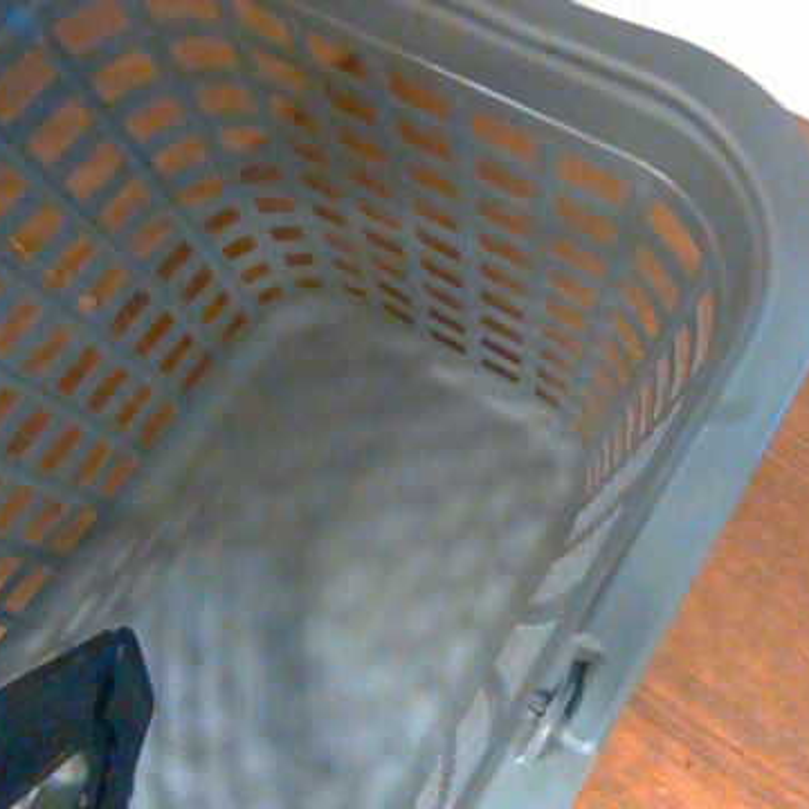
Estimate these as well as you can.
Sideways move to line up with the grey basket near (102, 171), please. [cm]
In the left-right direction, the grey basket is displaced from the claw by 19 centimeters to the left.

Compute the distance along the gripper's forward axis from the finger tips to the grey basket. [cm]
Counting only the direction the gripper points, the grey basket is ahead of the jaw tips by 28 centimeters.

